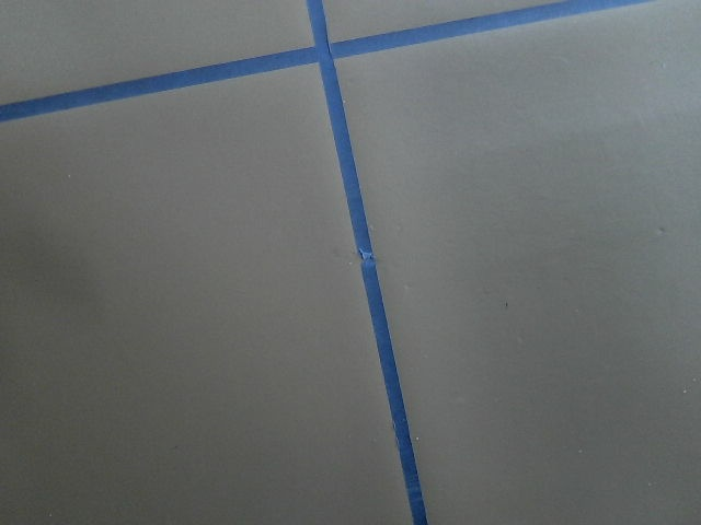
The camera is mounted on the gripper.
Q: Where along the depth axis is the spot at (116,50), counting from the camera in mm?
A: 310
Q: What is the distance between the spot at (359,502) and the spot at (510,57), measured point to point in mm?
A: 310
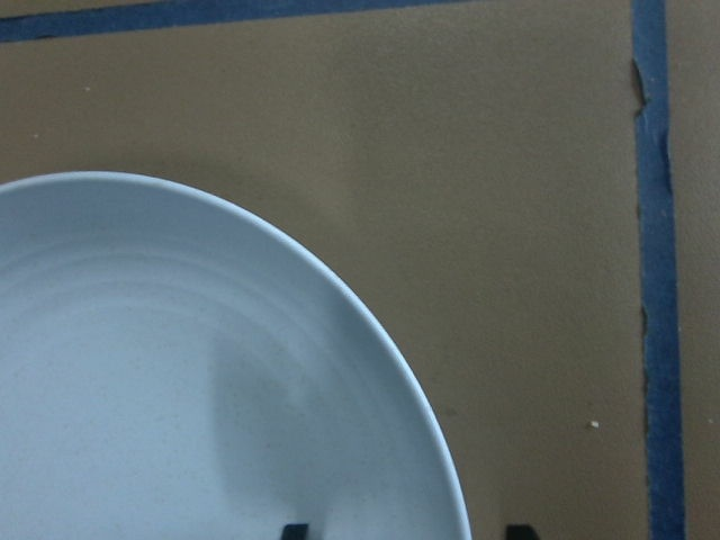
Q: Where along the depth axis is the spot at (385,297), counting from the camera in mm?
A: 166
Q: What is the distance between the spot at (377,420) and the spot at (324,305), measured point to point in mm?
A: 37
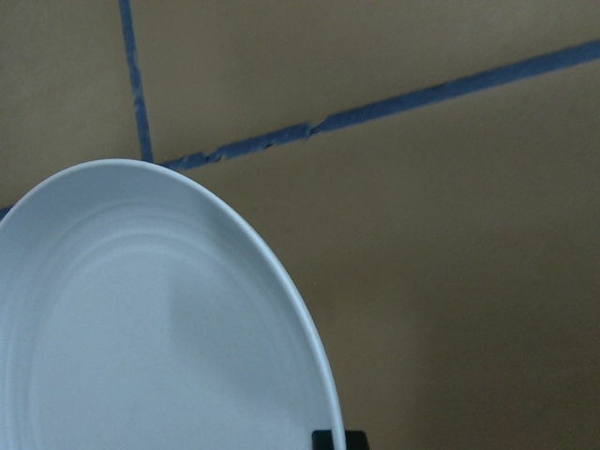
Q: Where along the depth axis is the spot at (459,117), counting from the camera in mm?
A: 255
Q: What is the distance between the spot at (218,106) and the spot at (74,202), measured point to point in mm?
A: 142
